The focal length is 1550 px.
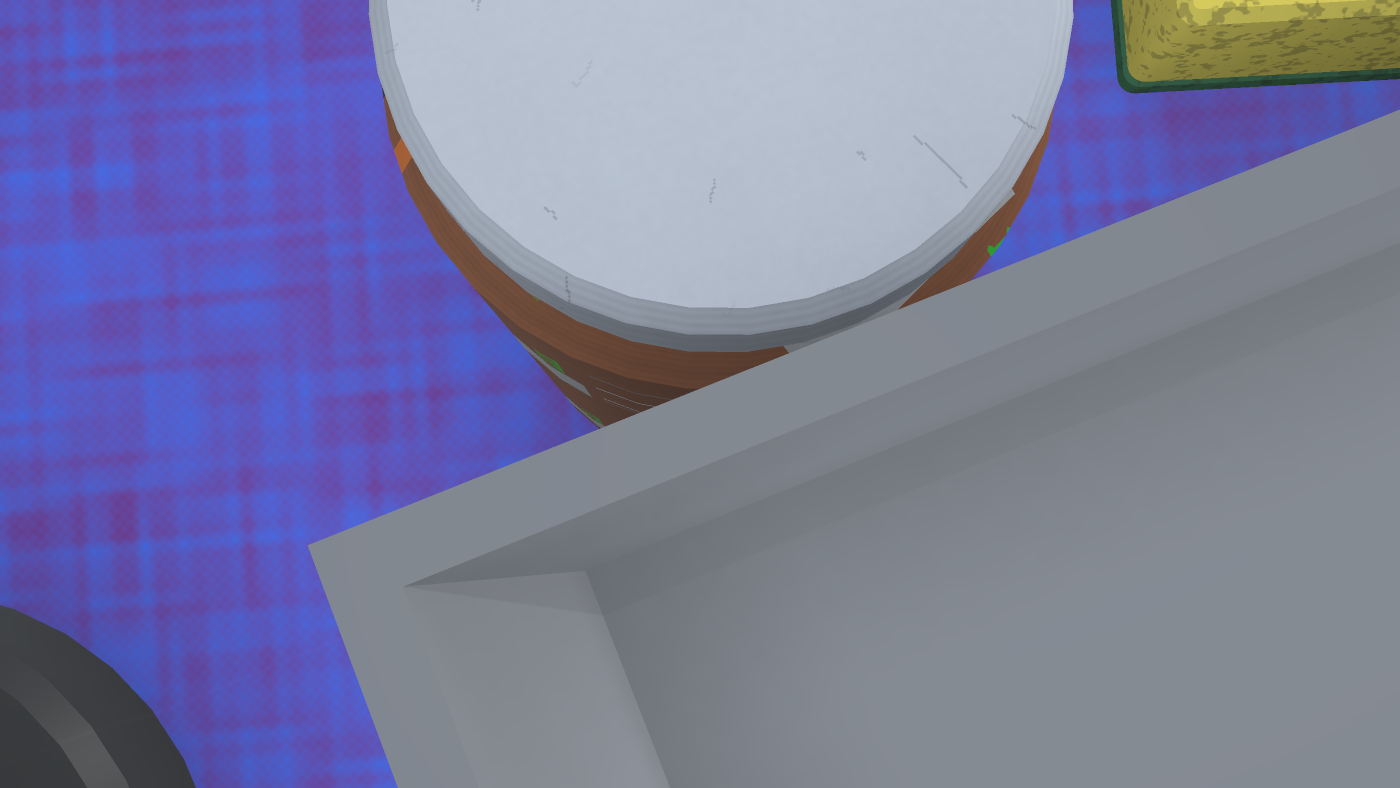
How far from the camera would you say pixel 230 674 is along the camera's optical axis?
276 mm

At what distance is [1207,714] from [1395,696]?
0.109 ft

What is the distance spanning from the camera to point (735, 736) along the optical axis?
271 millimetres

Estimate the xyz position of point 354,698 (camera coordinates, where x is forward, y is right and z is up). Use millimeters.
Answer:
(275, -61, -54)

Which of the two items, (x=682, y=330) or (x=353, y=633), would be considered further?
(x=682, y=330)

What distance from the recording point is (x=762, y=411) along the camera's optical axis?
0.110 meters

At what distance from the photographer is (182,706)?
0.275 metres

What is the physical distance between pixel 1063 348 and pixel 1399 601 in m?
0.153

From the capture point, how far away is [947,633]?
0.273 meters

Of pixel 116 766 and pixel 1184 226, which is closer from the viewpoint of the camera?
pixel 1184 226

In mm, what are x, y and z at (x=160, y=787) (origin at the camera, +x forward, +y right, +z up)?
(255, -89, -65)

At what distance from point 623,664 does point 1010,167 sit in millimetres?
160

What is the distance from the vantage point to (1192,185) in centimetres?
28.5

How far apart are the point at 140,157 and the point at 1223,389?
20.1 centimetres

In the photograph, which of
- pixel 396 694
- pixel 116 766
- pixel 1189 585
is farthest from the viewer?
pixel 1189 585

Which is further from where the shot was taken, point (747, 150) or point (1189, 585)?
point (1189, 585)

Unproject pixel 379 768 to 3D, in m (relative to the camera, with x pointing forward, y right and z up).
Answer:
(0.274, -0.056, -0.066)

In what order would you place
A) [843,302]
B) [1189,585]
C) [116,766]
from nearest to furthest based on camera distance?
[843,302]
[116,766]
[1189,585]

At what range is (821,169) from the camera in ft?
0.434

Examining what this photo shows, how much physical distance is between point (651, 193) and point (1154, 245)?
0.043 metres

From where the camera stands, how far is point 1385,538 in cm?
27.5

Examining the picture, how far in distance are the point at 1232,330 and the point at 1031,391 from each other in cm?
3.8

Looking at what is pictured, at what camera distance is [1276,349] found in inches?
10.96
